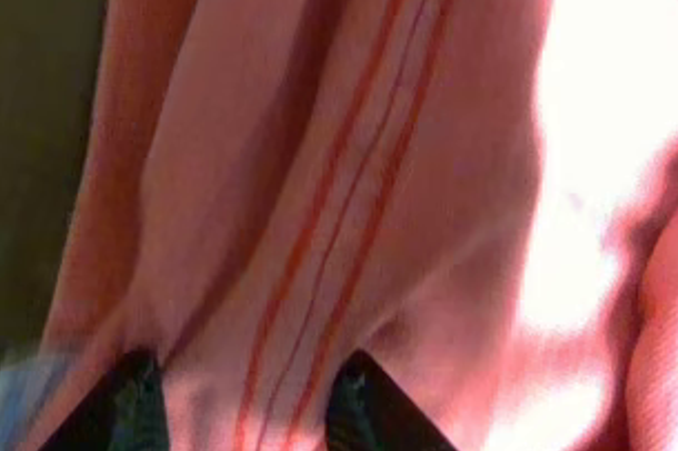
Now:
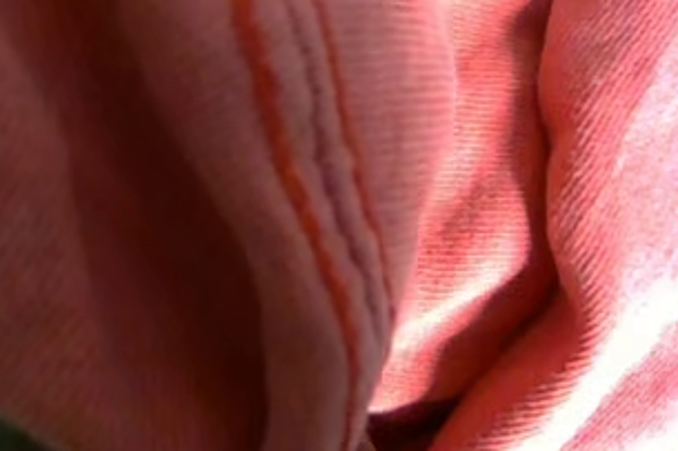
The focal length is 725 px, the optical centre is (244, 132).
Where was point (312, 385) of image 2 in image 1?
moved
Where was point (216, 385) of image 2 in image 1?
moved
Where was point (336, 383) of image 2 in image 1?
moved
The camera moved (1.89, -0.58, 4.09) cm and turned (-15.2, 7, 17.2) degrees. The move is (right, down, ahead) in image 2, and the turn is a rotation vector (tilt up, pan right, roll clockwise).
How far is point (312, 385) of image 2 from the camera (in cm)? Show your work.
Match in image 1: it moved, so can't triangulate
Estimated depth ~ 7.1 cm
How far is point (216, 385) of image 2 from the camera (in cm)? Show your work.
Match in image 1: it moved, so can't triangulate
Estimated depth ~ 7.0 cm
